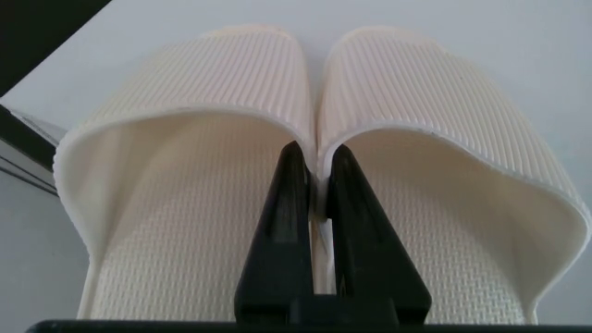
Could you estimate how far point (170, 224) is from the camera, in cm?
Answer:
15.8 centimeters
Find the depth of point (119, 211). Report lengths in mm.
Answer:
155 millimeters
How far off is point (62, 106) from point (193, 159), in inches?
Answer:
5.4 inches
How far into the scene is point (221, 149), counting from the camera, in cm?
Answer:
17.6 centimeters
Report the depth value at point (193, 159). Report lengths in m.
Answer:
0.174 meters
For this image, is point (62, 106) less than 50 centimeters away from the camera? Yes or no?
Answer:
Yes
